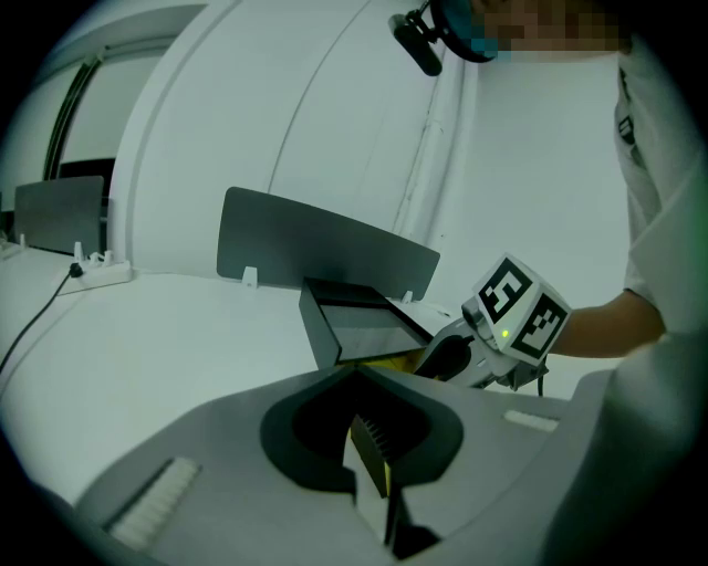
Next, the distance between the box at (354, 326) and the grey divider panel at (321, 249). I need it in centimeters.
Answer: 27.3 cm.
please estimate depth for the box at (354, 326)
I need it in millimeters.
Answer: 283 mm.
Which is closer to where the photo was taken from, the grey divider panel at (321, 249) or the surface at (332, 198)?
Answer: The grey divider panel at (321, 249).
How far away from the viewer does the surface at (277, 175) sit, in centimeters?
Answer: 44.5 cm.
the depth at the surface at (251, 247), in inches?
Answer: 15.3 in.
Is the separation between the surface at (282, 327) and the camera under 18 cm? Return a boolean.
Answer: False
